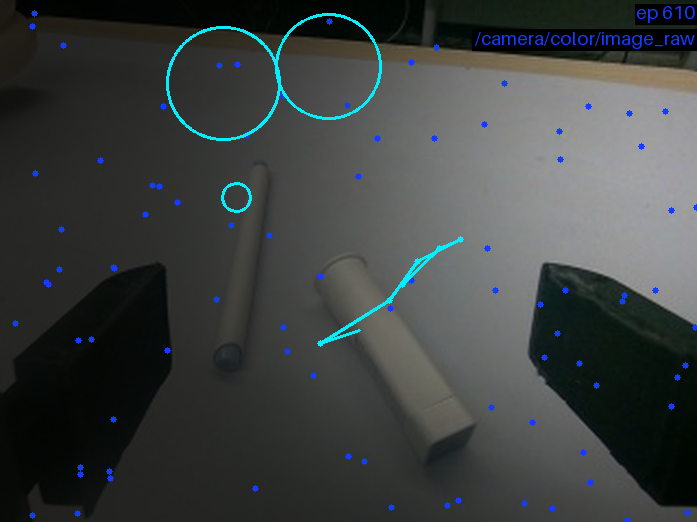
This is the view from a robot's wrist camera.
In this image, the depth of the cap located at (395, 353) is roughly 17.3 centimeters.
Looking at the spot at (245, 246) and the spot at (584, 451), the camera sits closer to the spot at (584, 451).
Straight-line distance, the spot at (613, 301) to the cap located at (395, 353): 9.7 centimeters.
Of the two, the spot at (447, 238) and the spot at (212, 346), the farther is the spot at (447, 238).
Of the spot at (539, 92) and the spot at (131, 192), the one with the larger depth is the spot at (539, 92).
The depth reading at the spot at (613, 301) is 8.4 centimeters.
